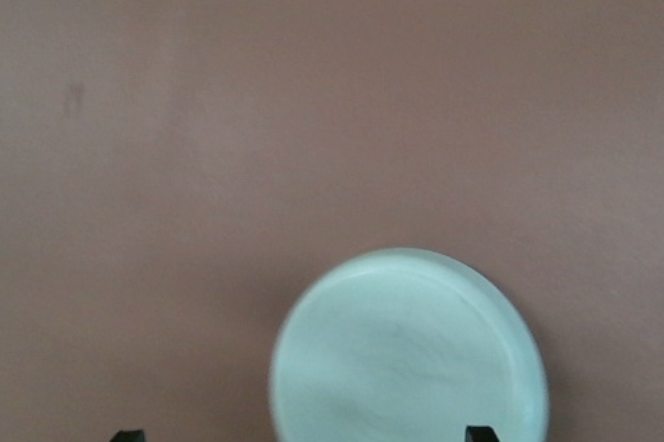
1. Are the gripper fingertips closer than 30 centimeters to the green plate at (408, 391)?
Yes.
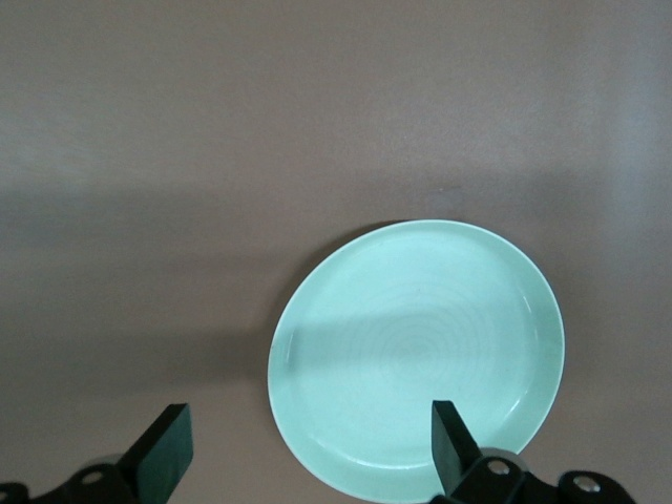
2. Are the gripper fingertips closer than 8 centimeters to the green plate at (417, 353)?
No.
